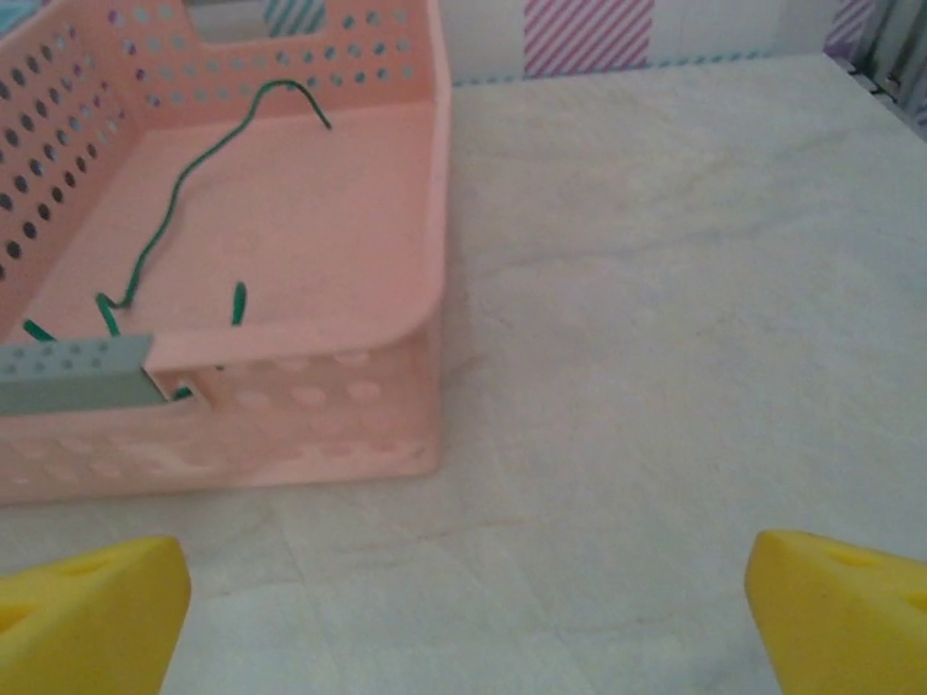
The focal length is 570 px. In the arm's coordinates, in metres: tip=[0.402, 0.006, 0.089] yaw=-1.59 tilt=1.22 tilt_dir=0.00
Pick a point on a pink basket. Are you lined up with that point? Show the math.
Pink basket: pixel (310, 213)
Spot straight below the gripper: (485, 684)
Gap right in the image: about -0.081 m
Gap up in the image: about 0.213 m
Image right, in the arm's axes = (cos(yaw), sin(yaw)) = (cos(-1.59), sin(-1.59)) = (-0.019, -1.000)
Image up, in the arm's axes = (-sin(yaw), cos(yaw)) = (1.000, -0.019)
Move = gap right * image right + gap up * image up = -0.081 * (-0.019, -1.000) + 0.213 * (1.000, -0.019) = (0.215, 0.077) m
New position = tip + move = (0.402, 0.006) + (0.215, 0.077) = (0.617, 0.083) m
Length of the move = sqrt(0.215^2 + 0.077^2) = 0.228 m
Lined up (within 0.02 m)? 0.228 >= 0.02, so no
